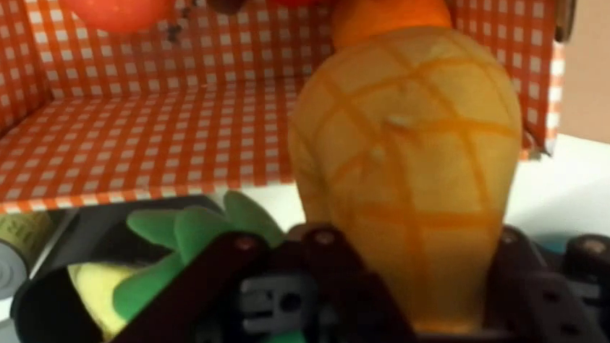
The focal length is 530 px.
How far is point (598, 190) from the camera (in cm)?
36.0
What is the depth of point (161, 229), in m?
0.190
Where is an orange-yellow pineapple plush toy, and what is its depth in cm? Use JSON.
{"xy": [411, 153], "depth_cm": 11.9}
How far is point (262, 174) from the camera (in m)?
0.206
